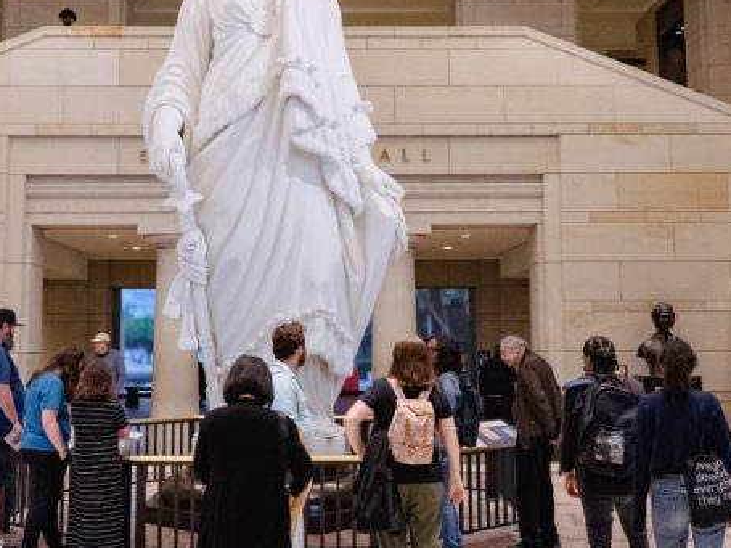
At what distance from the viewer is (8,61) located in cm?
1246

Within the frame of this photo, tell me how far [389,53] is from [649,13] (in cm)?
986

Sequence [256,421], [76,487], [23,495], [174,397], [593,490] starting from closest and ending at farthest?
[256,421]
[593,490]
[76,487]
[23,495]
[174,397]

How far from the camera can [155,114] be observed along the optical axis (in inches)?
236

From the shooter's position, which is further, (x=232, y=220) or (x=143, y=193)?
(x=143, y=193)

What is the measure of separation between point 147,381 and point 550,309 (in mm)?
12156

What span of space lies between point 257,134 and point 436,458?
2.33 metres

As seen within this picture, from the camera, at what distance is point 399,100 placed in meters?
12.6

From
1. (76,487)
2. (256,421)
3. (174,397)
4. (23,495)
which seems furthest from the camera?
(174,397)

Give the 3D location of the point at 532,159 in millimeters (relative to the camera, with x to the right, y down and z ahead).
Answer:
(2116, -1461, 12792)

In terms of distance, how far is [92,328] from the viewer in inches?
772

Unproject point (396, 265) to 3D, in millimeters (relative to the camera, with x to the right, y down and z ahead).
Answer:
(370, -112, 12488)

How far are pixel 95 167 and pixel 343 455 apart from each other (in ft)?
25.1

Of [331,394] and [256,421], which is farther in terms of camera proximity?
[331,394]

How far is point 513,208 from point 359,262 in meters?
7.05

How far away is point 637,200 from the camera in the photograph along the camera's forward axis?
12754mm

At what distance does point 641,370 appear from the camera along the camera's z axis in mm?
12507

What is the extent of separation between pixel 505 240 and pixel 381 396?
417 inches

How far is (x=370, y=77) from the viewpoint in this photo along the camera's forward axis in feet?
41.4

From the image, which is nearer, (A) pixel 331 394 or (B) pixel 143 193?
(A) pixel 331 394

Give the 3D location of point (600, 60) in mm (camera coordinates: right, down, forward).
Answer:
(2988, -2736, 12780)

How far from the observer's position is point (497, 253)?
1730 cm

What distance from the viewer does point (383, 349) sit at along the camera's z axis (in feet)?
39.5
